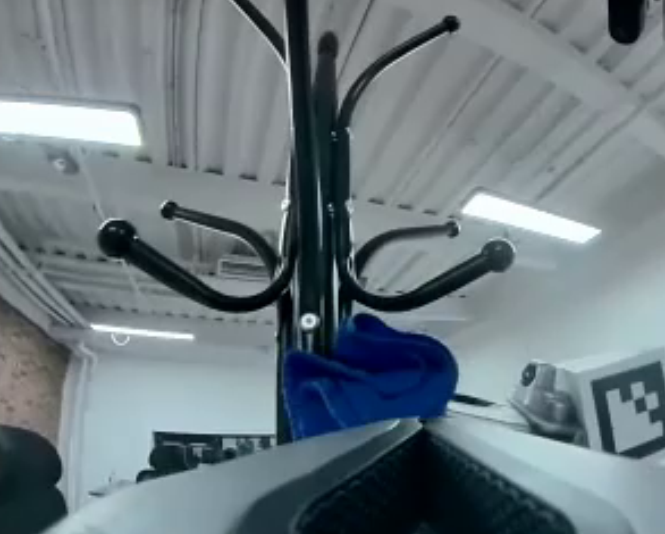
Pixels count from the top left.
**Question:** does the cloth at (x=368, y=380) sit further than 30 centimetres away from the lens
**Answer:** No.

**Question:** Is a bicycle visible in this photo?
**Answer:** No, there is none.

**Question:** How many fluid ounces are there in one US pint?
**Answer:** One US pint contains 16 US fluid ounces.

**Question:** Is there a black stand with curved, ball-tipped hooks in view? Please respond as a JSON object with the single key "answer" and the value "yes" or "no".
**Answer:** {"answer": "yes"}

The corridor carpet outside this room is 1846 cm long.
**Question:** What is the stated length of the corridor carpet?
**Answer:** The corridor carpet is stated to be 1846 cm long.

**Question:** I want to know how far the surface at (x=366, y=219) is from the camera. Report lengths in cm. A rough figure will do. Say it as you would aloud.
**Answer:** Two hundred sixty-six centimetres.

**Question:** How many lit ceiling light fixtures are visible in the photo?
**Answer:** Three fixtures

